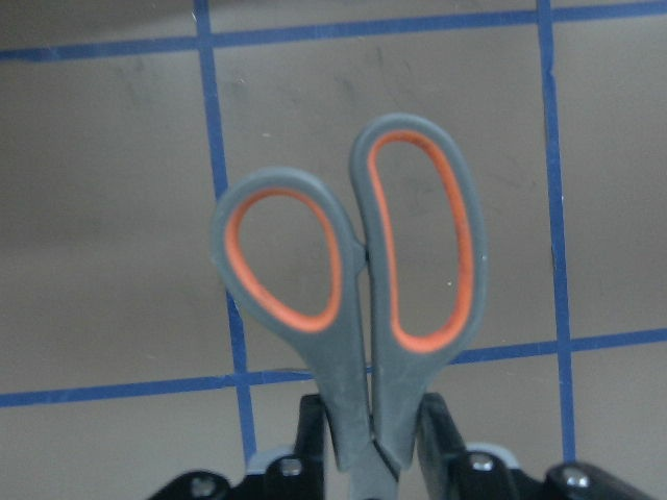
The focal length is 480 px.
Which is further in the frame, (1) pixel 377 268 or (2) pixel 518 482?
(1) pixel 377 268

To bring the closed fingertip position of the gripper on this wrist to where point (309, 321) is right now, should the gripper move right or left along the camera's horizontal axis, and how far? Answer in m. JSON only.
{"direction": "left", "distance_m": 0.020}

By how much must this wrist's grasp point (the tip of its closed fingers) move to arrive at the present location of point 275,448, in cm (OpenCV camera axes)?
(-5.6, 8.7, 19.5)

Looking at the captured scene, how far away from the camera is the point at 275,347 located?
349 millimetres

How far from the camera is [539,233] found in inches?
13.75

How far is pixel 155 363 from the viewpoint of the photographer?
0.348 metres

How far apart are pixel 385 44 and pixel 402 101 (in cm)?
4.1

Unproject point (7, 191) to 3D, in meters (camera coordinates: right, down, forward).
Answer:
(-0.227, -0.042, 0.335)

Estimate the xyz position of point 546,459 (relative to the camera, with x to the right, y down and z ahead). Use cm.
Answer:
(15.9, 15.6, 36.2)

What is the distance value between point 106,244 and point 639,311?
389 mm

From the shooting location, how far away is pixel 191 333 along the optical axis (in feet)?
1.138

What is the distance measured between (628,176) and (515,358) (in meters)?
0.155

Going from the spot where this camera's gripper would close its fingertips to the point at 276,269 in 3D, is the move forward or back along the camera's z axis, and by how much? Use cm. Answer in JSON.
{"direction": "forward", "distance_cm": 18.5}

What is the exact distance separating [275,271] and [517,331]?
7.15 inches

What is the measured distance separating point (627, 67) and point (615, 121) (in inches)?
1.53

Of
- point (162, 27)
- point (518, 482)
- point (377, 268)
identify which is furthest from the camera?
point (162, 27)

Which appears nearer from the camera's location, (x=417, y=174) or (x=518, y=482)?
(x=518, y=482)

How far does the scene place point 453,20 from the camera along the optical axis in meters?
0.336

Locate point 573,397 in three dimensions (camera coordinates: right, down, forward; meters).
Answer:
(0.178, 0.109, 0.360)

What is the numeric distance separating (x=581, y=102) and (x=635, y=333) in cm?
17.5

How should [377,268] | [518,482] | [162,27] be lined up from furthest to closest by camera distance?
[162,27] > [377,268] > [518,482]

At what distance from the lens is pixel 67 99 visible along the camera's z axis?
0.332 m

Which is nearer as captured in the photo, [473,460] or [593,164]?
[473,460]

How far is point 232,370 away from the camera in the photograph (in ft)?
1.147

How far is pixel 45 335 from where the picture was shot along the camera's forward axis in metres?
0.344

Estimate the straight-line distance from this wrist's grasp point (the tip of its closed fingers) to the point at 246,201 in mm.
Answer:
105

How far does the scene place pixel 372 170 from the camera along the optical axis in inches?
5.83
